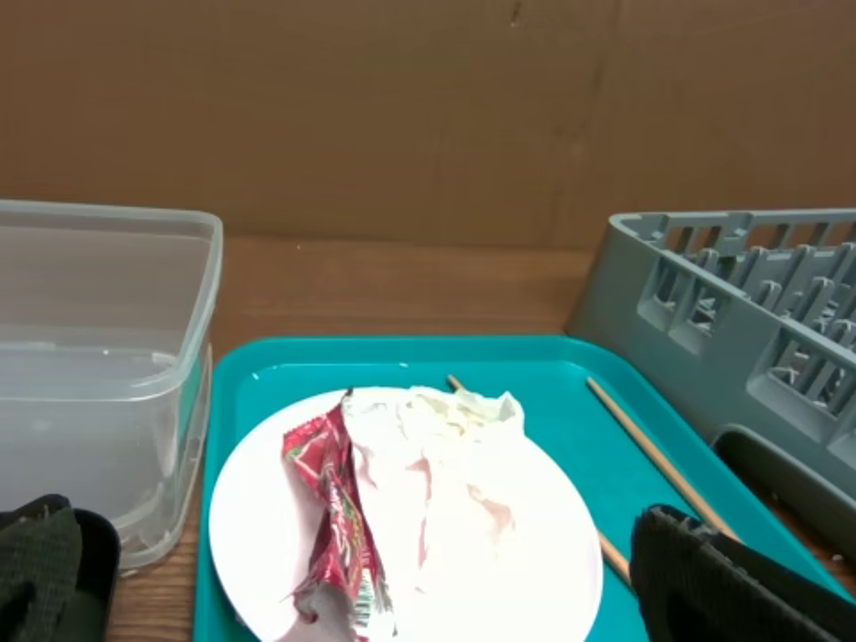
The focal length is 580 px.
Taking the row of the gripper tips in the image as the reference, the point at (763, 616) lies below it.
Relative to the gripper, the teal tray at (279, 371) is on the left.
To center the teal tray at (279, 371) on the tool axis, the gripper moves 55 mm to the left and 134 mm down.
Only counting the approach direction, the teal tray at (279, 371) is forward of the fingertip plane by 274 mm.
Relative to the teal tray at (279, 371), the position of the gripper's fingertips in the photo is lower.
